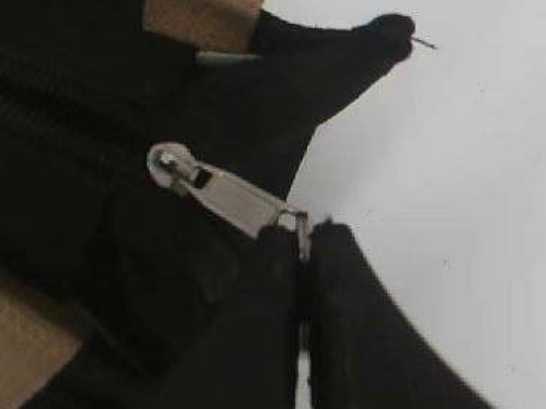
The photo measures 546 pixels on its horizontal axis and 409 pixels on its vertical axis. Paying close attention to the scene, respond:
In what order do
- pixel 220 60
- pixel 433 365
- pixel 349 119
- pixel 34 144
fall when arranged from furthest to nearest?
pixel 349 119
pixel 220 60
pixel 34 144
pixel 433 365

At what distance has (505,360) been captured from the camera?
0.342 metres

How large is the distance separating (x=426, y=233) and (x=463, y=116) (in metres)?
0.061

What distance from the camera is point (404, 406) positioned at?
0.073 meters

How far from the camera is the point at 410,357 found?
82 mm

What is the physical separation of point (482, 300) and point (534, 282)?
1.11 inches

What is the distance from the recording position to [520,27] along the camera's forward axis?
0.360 metres

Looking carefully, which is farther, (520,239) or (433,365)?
(520,239)

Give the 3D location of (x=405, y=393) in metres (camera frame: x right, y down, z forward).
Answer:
(0.014, 0.019, 0.075)

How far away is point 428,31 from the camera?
1.150ft

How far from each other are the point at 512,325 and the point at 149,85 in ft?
0.818

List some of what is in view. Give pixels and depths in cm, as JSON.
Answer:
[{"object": "zipper", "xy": [14, 110], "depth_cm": 14.3}]

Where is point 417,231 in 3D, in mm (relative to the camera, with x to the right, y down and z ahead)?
(68, 13, 340)

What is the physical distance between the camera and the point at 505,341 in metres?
0.343

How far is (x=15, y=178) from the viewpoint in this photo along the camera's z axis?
14.5cm

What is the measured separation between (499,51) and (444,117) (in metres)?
0.048

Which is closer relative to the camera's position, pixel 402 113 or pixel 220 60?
pixel 220 60

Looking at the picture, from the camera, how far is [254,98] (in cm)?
15.7
